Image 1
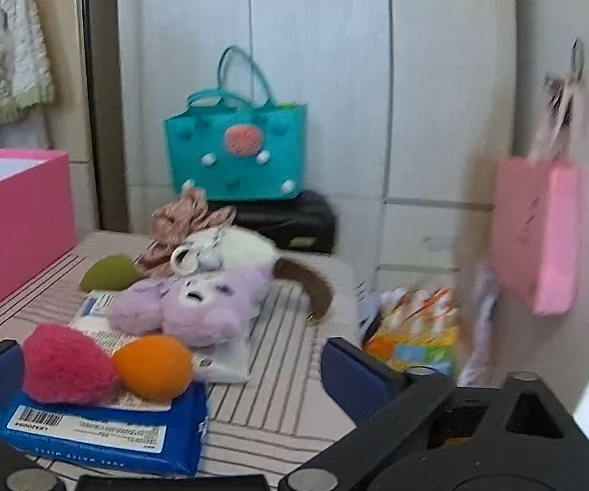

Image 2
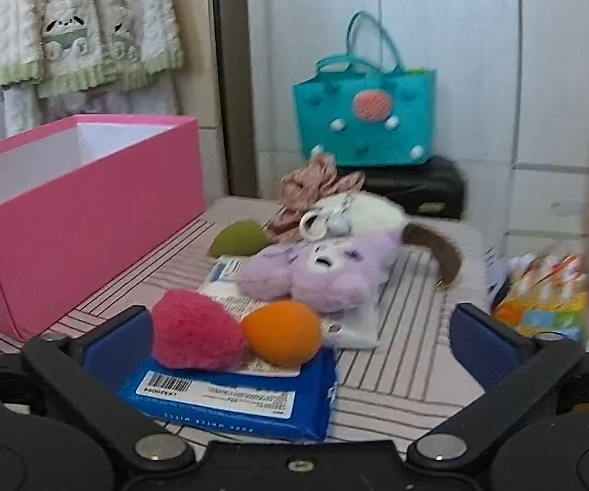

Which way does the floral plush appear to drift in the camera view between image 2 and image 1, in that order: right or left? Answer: Left.
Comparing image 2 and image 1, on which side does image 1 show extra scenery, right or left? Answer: Right.
